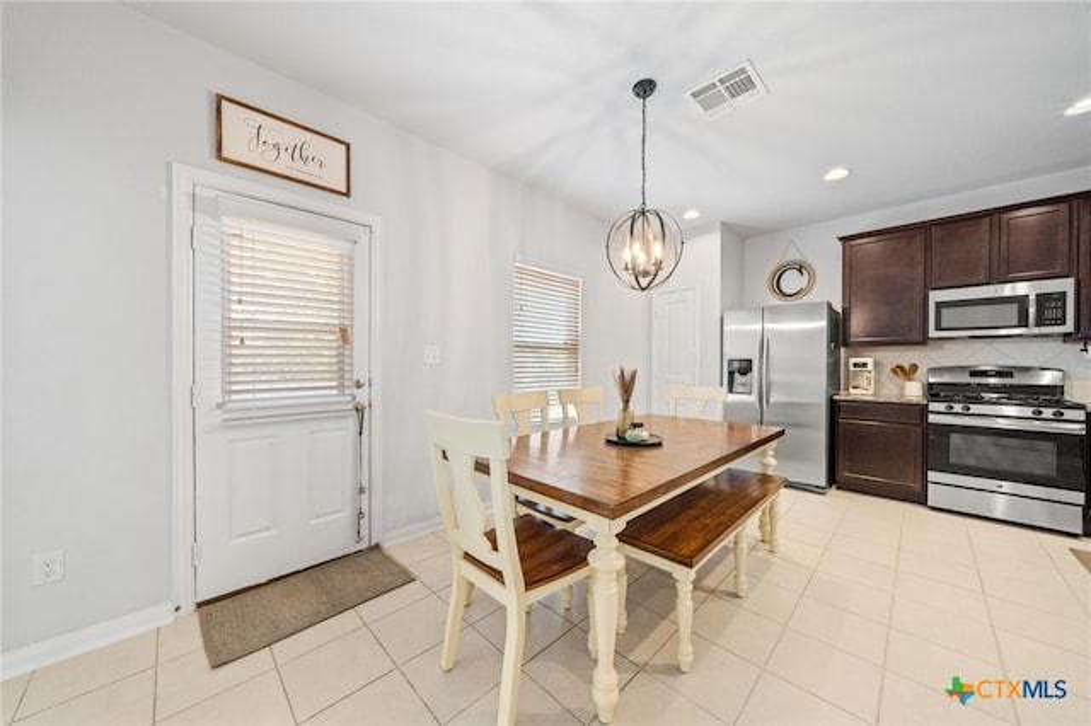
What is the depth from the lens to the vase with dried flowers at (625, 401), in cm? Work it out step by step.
Opposite edges: (626, 368), (620, 438)
Real span parallel to the image plane ≈ 35.7 cm
Apparent span = √((626 − 620)² + (438 − 368)²) = 70 px
Focal length ≈ 400 px
Distance = focal length × real span ÷ apparent span = 400 × 35.7 ÷ 70 = 204.0 cm
